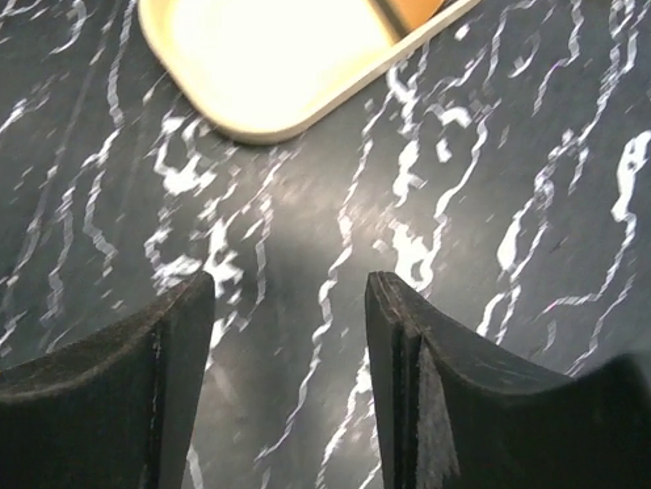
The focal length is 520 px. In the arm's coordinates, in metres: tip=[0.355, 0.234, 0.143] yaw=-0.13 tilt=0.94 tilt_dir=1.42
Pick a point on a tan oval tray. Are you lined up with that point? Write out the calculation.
Tan oval tray: pixel (259, 19)
Going straight down, the gripper lands at: (287, 268)
Error right in the image ≈ -0.016 m
Error up in the image ≈ 0.131 m
Image right, in the arm's axes = (cos(yaw), sin(yaw)) = (cos(-0.13), sin(-0.13)) = (0.992, -0.130)
Image up, in the arm's axes = (-sin(yaw), cos(yaw)) = (0.130, 0.992)
Move = error right × image right + error up × image up = -0.016 × (0.992, -0.130) + 0.131 × (0.130, 0.992) = (0.001, 0.132) m
Goal = tip + move = (0.355, 0.234) + (0.001, 0.132) = (0.356, 0.366) m
Distance to move = √(0.001² + 0.132²) = 0.132 m
Lined up (within 0.02 m)? 0.132 ≥ 0.02, so no
